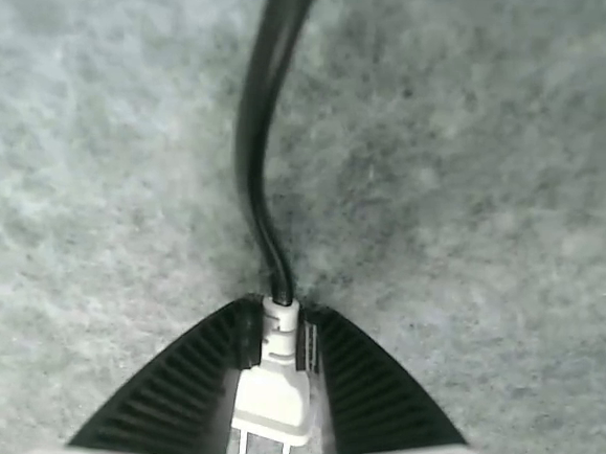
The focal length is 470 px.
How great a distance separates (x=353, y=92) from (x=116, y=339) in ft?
0.29

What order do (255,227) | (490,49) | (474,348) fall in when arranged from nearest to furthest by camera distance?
(490,49)
(255,227)
(474,348)

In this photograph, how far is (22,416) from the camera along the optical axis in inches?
5.68

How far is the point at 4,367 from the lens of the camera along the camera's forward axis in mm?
130

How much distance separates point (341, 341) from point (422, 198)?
37mm

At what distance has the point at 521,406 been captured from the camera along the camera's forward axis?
0.454ft

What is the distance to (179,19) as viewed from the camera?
77mm

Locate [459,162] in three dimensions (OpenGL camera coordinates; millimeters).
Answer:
(30, 12, -91)

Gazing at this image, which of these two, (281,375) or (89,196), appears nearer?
(89,196)

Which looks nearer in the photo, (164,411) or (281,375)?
(164,411)

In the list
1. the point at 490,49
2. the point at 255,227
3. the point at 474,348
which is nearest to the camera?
the point at 490,49

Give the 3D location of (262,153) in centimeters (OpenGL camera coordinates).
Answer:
(-0.8, 1.4, -9.0)

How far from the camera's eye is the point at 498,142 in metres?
0.09

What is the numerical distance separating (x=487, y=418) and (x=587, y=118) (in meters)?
0.10

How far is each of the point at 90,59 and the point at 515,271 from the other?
0.10 metres

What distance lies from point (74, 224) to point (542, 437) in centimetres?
14.9

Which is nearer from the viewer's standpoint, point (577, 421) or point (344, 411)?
point (344, 411)

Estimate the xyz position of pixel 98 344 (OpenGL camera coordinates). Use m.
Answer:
(-0.053, -0.031, -0.124)

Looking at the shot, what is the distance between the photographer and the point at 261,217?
9.8cm

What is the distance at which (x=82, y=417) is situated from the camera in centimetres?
14.4

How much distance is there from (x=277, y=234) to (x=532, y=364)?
80 mm

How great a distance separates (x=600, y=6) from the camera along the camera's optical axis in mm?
74

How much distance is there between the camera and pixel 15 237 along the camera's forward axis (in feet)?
0.34
